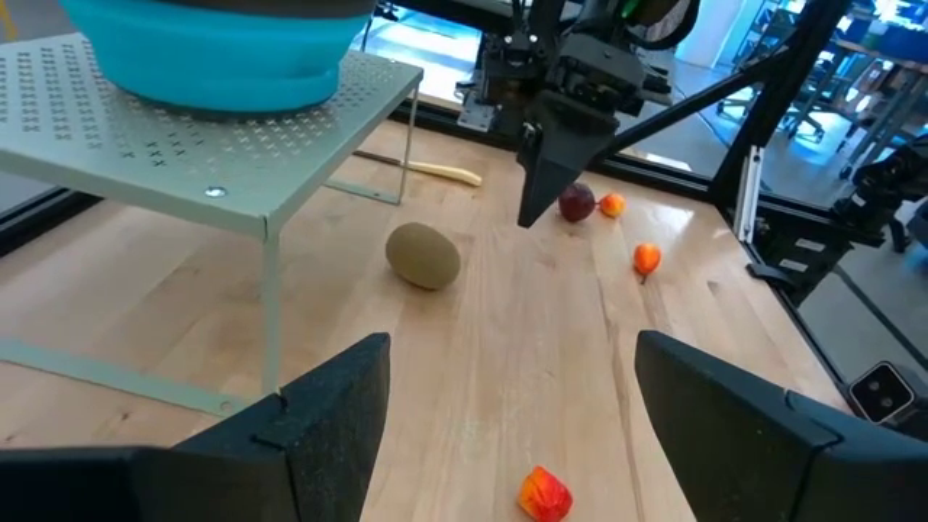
- Compute the left/right, up/down and forward/back components of the move to the perforated stand at x=174, y=145, in the hand frame.
a. right by 16.2 centimetres, up by 3.2 centimetres and forward by 15.0 centimetres b. left by 16.2 centimetres, down by 3.2 centimetres and forward by 15.0 centimetres c. right by 16.2 centimetres, down by 3.2 centimetres and forward by 15.0 centimetres d. left by 16.2 centimetres, up by 3.2 centimetres and forward by 15.0 centimetres
- d
